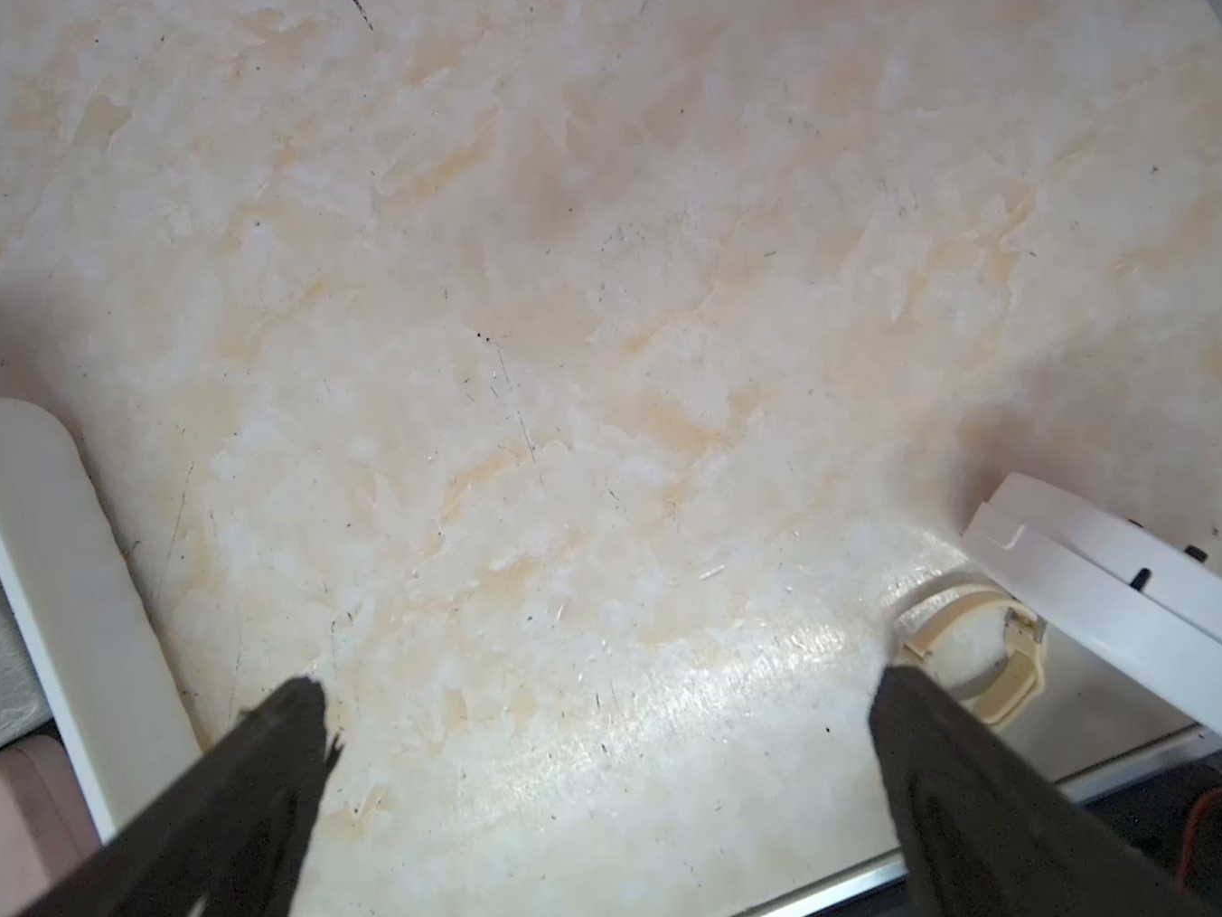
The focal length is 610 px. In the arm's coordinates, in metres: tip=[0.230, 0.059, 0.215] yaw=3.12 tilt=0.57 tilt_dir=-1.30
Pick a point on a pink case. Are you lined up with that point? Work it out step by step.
Pink case: pixel (3, 831)
Spot straight below the gripper: (676, 526)
Gap right in the picture ≈ -0.300 m
Gap up in the picture ≈ -0.127 m
Picture right, in the arm's axes = (cos(yaw), sin(yaw)) = (cos(3.12), sin(3.12)) = (-1.000, 0.022)
Picture up, in the arm's axes = (-sin(yaw), cos(yaw)) = (-0.022, -1.000)
Move = gap right * picture right + gap up * picture up = -0.300 * (-1.000, 0.022) + (-0.127) * (-0.022, -1.000) = (0.303, 0.120) m
Target = tip + move = (0.230, 0.059) + (0.303, 0.120) = (0.533, 0.179) m
Length of the move = sqrt(0.303^2 + 0.120^2) = 0.326 m
Lined up (within 0.02 m)? 0.326 >= 0.02, so no
